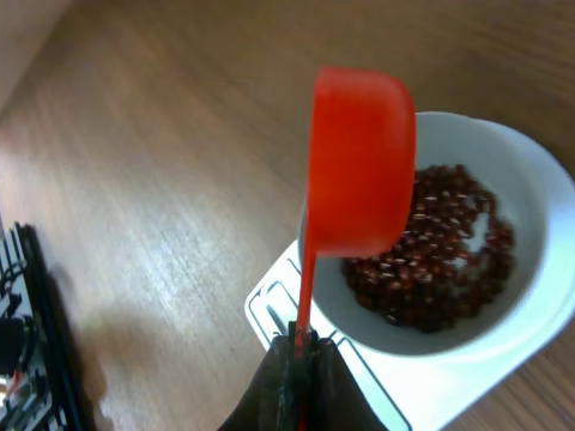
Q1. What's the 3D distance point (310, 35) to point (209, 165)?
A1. 6.5 inches

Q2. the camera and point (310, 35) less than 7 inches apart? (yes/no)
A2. No

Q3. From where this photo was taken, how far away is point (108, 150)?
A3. 20.9 inches

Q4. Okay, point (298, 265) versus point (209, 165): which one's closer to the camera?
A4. Point (298, 265)

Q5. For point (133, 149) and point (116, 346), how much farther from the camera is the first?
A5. 3.3 inches

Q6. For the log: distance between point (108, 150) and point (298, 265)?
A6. 14.5 inches

